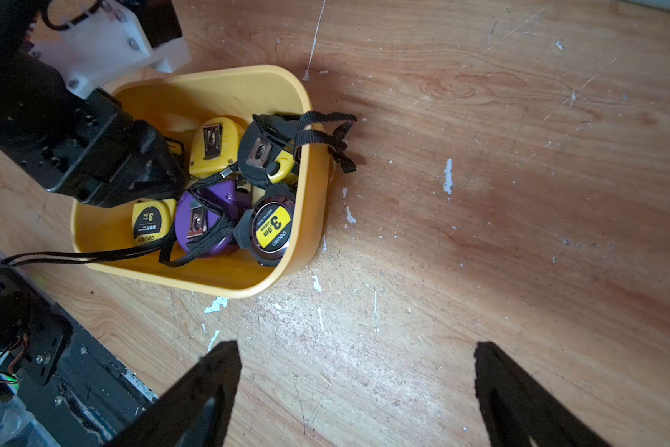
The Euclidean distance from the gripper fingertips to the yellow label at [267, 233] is 5 inches.
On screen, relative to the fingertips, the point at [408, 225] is higher.
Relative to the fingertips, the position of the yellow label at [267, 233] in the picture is higher.
